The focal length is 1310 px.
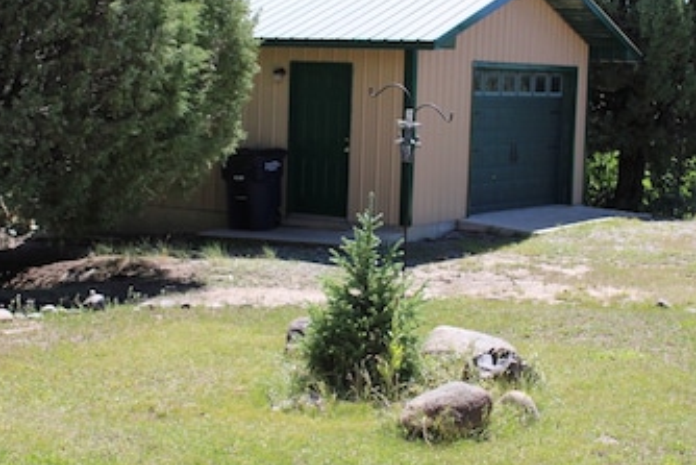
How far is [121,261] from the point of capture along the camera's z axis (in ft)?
44.3

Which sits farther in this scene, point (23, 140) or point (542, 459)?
point (23, 140)

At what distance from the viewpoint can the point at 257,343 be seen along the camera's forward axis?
888 centimetres

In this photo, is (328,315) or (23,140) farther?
(23,140)

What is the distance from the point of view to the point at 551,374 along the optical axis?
7.97 m

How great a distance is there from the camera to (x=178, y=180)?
13.5 m

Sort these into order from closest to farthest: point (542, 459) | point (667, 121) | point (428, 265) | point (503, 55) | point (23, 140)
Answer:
point (542, 459), point (23, 140), point (428, 265), point (503, 55), point (667, 121)

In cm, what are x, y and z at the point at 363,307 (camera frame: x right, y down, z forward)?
(9, 42, 741)

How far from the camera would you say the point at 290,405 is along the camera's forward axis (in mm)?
7132

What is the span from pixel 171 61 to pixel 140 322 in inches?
127

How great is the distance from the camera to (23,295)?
1147cm

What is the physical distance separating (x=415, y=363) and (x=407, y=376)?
0.08m

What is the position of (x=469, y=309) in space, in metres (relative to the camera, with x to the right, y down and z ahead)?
(0.97, 0.61, 10.47)

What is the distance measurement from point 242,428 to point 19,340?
2.82 metres

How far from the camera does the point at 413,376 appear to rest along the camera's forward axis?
7335mm

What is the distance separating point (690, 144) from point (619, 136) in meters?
1.16

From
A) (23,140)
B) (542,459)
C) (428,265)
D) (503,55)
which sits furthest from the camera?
(503,55)

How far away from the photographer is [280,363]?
8025 mm

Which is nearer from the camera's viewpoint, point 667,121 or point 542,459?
point 542,459

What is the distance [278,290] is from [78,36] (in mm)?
2851

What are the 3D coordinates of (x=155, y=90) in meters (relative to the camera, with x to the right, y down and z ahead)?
(-1.79, -1.32, 12.08)

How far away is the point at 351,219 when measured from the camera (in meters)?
15.8

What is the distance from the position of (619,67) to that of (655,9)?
3.68 feet
